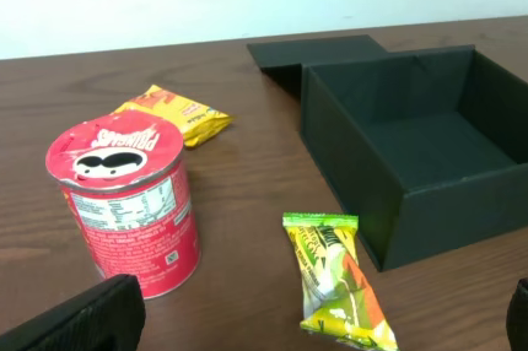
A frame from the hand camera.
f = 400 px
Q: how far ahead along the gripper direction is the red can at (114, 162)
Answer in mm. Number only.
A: 122
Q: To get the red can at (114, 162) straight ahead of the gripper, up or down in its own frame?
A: down
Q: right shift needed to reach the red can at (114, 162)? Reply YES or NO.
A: NO.
